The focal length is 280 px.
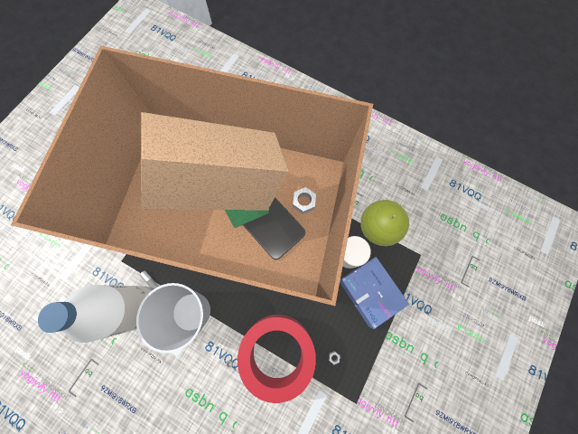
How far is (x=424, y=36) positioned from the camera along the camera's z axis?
1.768m

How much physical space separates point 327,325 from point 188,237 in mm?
278

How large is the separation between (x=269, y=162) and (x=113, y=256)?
13.52 inches

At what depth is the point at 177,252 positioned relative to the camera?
48.5cm

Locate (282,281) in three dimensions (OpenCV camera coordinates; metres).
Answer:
(-0.011, 0.109, 0.475)

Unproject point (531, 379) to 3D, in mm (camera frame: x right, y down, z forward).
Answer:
(384, 257, 447)

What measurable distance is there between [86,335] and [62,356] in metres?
0.192

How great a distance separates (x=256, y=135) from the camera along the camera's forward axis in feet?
1.179

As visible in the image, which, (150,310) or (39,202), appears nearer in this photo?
(39,202)

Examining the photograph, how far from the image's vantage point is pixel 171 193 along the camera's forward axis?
32.0cm

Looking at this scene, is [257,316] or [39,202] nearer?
[39,202]

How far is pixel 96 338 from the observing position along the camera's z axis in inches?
13.22

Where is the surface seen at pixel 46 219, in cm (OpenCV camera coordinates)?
(-31.1, 0.3, 36.2)

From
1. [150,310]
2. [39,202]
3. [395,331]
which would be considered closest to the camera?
[39,202]

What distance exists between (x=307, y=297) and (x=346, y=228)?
0.090m

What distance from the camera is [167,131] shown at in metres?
0.302

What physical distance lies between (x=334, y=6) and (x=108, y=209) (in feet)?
6.528

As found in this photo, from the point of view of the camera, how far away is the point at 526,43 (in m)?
1.765

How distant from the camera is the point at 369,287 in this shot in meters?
0.449

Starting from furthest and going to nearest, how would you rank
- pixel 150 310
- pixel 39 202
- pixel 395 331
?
1. pixel 395 331
2. pixel 150 310
3. pixel 39 202

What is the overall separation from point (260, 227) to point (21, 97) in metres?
2.000

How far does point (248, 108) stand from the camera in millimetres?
439

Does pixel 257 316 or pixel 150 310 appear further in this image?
pixel 257 316
